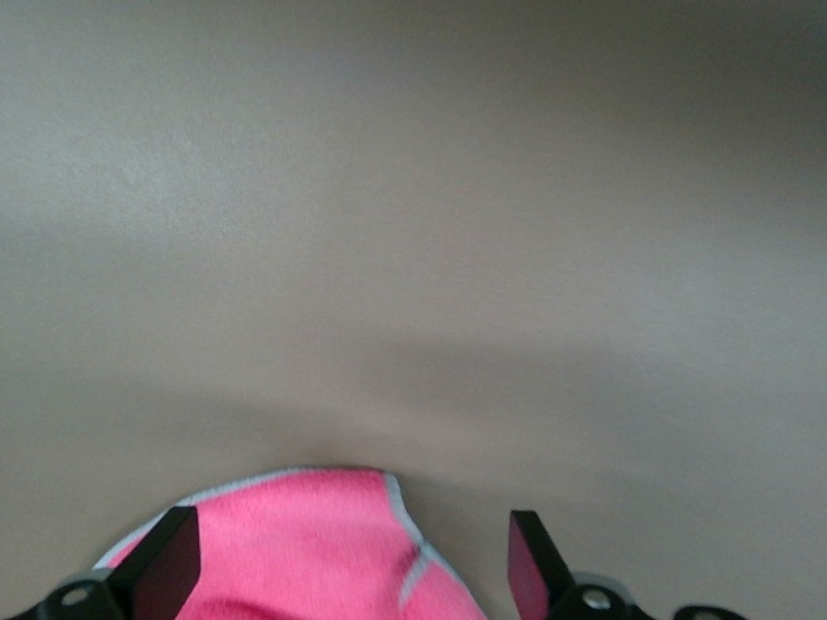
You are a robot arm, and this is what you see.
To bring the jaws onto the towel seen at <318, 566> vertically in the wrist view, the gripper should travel 7 cm down.
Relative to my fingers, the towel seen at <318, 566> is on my left.
